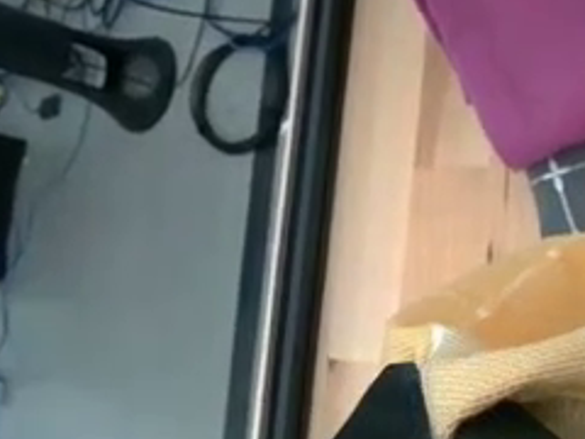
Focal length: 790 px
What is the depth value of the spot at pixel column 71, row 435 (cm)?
around 214.0cm
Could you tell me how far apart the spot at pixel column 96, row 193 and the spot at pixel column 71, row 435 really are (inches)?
around 25.8in
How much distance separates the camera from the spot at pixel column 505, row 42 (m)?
around 0.331m
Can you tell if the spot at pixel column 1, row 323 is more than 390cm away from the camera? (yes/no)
no
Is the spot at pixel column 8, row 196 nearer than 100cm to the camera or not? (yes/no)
no
